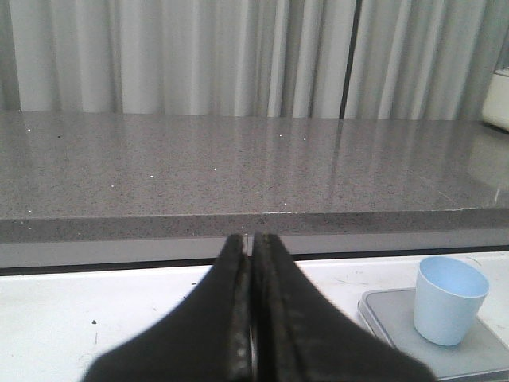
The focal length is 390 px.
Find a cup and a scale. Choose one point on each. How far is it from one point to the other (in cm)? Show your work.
Cup: pixel (450, 299), depth ≈ 42.9 cm
Scale: pixel (389, 314), depth ≈ 50.6 cm
Offset in the image plane ≈ 6.0 cm
Depth offset = 50.6 − 42.9 = 7.7 cm
Distance = √(offset in the image plane² + depth offset²) = √(6.0² + 7.7²) = 9.8 cm
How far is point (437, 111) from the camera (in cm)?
131.9
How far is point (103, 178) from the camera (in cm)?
71.2
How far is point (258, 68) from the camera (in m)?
1.182
